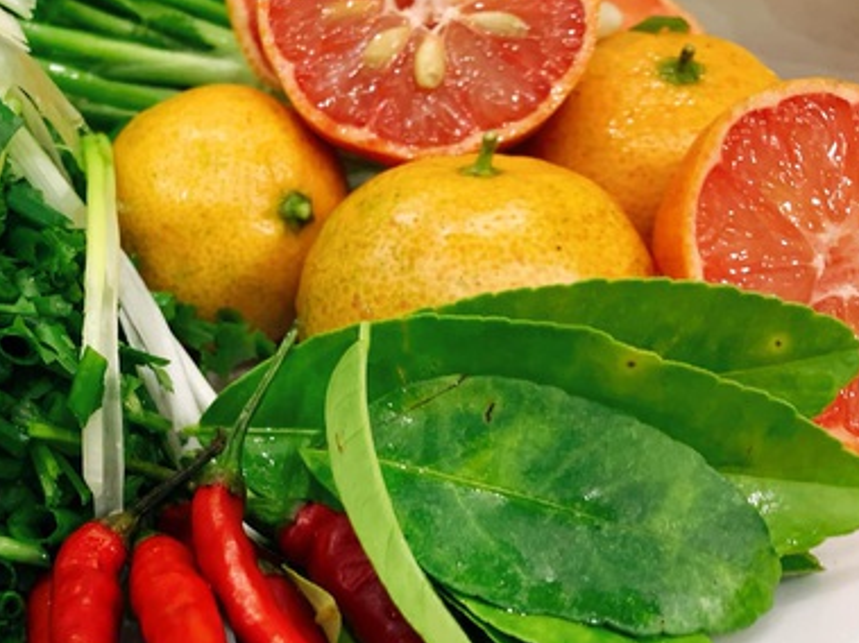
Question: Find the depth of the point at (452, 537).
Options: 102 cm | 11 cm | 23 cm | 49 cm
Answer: 23 cm

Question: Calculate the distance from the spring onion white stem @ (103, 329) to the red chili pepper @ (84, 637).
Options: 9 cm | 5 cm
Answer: 5 cm

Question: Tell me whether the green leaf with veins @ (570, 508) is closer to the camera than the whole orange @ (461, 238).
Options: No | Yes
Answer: Yes

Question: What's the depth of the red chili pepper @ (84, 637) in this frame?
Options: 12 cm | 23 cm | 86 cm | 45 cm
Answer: 23 cm

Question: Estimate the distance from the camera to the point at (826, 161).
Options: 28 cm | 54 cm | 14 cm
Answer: 28 cm

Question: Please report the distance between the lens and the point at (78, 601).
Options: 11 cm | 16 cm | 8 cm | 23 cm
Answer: 23 cm

